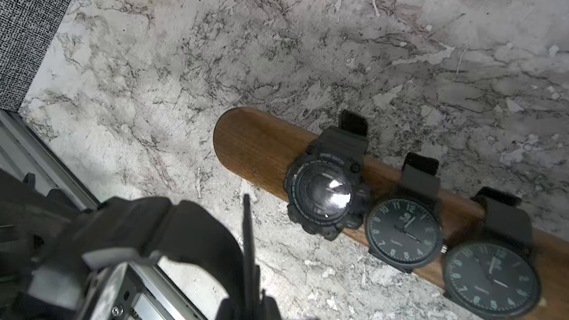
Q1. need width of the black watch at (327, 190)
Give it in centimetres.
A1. Around 4.7 centimetres

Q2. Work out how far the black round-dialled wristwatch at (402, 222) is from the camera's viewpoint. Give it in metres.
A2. Around 0.178 metres

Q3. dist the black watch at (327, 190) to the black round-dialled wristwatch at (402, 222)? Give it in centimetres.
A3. Around 4.6 centimetres

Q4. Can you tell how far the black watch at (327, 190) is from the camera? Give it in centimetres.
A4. Around 19.0 centimetres

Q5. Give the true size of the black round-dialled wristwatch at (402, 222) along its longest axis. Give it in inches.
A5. Around 2.2 inches

